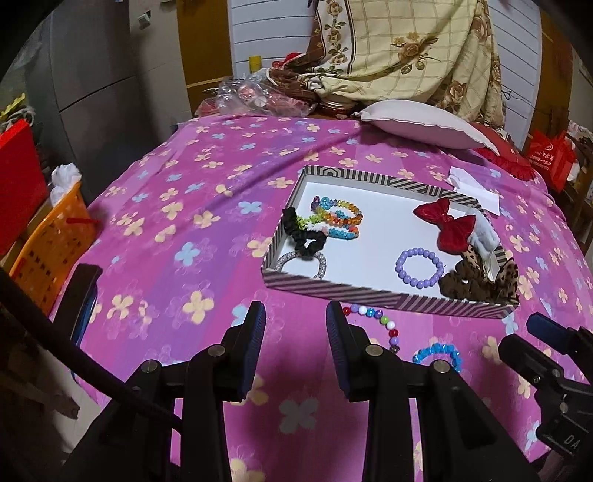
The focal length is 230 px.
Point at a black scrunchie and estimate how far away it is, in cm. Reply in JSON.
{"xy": [302, 237], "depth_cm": 26.6}
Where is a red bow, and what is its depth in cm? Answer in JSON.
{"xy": [447, 224], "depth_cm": 29.6}
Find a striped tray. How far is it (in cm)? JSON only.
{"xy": [386, 295], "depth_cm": 21.3}
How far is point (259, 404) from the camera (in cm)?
17.3
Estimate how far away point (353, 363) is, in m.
0.074
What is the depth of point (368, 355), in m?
0.074
